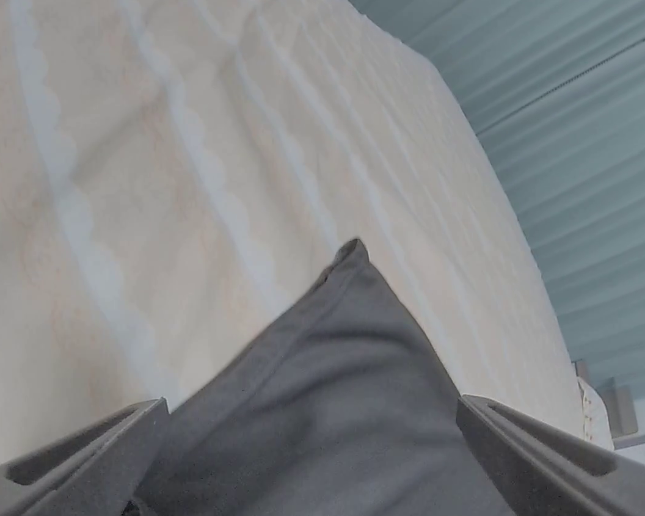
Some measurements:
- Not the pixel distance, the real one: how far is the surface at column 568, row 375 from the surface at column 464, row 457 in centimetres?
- about 101.8 cm
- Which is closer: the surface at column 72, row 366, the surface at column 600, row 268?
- the surface at column 72, row 366
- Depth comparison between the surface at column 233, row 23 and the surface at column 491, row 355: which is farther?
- the surface at column 491, row 355
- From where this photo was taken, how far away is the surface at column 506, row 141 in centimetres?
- about 128.3 cm
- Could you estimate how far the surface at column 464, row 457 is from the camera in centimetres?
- about 25.0 cm
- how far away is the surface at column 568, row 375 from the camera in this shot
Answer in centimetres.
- about 91.1 cm
